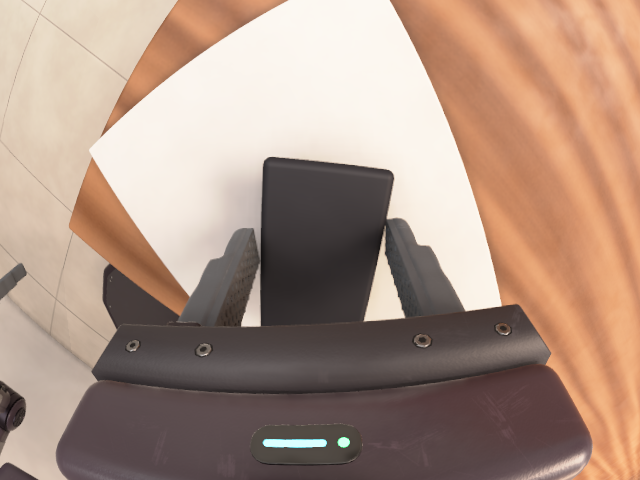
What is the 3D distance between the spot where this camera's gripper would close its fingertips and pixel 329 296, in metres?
0.031

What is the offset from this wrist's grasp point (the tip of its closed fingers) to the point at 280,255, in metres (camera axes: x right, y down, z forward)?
(-0.020, 0.007, -0.003)

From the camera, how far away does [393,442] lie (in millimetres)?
47

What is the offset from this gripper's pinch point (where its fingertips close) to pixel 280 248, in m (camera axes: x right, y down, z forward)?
(-0.020, 0.004, -0.005)

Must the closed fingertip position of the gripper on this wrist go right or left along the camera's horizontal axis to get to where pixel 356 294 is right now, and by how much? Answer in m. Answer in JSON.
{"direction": "right", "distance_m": 0.019}

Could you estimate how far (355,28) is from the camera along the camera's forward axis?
15.2 centimetres

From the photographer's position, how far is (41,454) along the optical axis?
3.132ft

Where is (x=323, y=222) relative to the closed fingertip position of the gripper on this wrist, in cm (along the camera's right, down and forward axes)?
(0.1, -0.8, -1.2)

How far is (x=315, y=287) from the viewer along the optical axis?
0.169 metres

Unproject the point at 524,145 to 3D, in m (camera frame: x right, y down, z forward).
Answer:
(0.136, -0.063, 0.182)

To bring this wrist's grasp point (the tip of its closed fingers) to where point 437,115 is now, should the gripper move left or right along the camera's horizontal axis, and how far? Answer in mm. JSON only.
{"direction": "right", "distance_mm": 68}

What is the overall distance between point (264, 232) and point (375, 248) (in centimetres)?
5.4

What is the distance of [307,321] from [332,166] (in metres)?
0.088

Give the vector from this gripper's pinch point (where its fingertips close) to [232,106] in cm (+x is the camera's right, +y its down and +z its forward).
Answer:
(-5.1, -7.8, 1.1)

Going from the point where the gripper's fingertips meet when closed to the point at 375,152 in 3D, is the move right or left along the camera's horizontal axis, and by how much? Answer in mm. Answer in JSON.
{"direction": "right", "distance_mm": 32}

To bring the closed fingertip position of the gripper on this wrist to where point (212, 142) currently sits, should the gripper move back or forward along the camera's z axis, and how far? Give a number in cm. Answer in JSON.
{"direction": "forward", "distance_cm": 2.2}

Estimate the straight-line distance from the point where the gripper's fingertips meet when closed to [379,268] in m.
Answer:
0.072

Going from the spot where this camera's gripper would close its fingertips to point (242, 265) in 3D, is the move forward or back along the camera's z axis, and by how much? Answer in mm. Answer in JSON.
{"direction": "back", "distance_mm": 30}

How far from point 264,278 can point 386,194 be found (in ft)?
0.247

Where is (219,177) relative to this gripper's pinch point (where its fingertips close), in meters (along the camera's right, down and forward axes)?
(-0.063, -0.039, 0.032)
